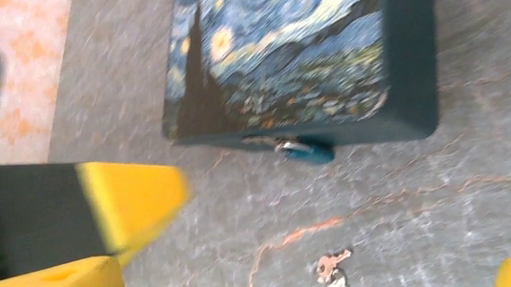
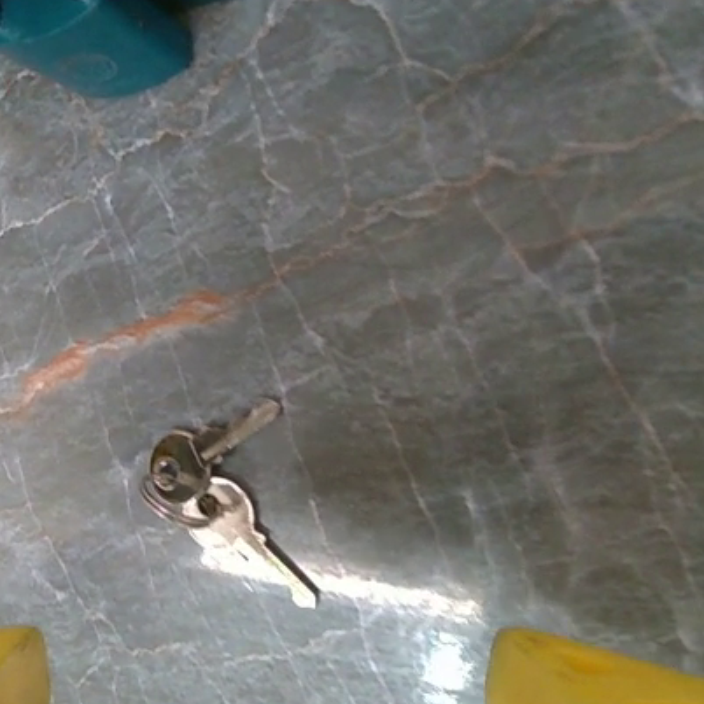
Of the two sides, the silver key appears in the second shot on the left.
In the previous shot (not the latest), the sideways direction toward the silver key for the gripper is right.
